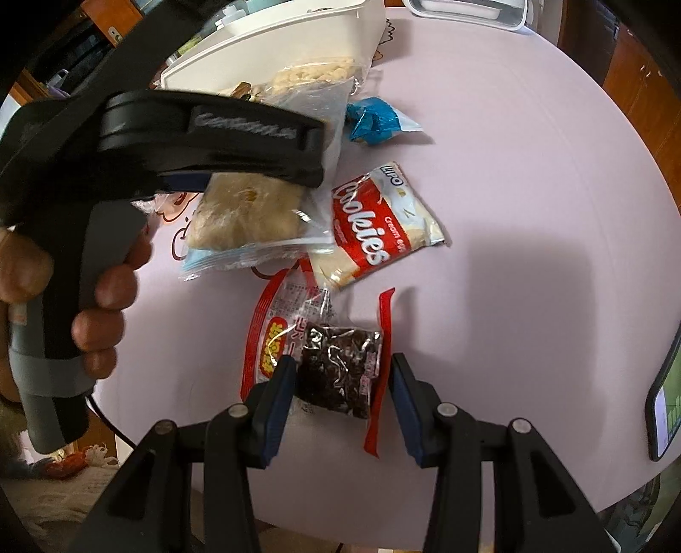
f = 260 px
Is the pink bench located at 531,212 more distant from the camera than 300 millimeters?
Nope
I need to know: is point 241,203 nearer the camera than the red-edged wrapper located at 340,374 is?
Nope
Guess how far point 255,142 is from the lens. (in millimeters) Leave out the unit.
74
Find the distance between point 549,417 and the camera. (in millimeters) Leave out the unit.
98
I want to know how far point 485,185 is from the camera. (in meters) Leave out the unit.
0.143
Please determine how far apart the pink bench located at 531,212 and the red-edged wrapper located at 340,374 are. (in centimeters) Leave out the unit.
15.5
